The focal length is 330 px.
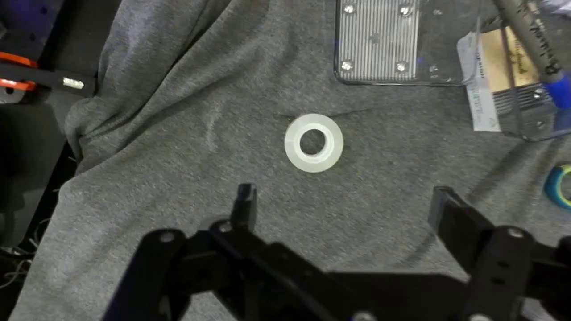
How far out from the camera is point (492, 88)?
301 mm

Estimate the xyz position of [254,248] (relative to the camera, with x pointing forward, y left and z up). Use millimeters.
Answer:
(99, 9, -26)

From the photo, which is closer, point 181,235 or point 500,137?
point 181,235

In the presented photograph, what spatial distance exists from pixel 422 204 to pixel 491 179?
0.073 m

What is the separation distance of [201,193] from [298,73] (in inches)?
5.86

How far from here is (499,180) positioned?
0.328m

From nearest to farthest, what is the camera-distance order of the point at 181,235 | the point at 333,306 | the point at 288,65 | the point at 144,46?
1. the point at 333,306
2. the point at 181,235
3. the point at 144,46
4. the point at 288,65

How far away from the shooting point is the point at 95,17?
297 mm

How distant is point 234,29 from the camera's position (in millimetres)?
287

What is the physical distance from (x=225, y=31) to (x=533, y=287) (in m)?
0.271

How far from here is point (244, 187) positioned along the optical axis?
15.0 centimetres

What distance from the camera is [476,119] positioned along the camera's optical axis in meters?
0.305

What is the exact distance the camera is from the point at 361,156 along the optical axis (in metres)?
0.319

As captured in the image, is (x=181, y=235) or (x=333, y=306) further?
(x=181, y=235)

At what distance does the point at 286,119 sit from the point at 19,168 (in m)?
0.263

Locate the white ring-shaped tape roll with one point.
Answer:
(314, 165)

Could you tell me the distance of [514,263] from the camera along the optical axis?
0.091 meters

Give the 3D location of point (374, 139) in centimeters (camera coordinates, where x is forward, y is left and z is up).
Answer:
(31.8, -8.7, 2.2)

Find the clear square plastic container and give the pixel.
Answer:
[379, 50]
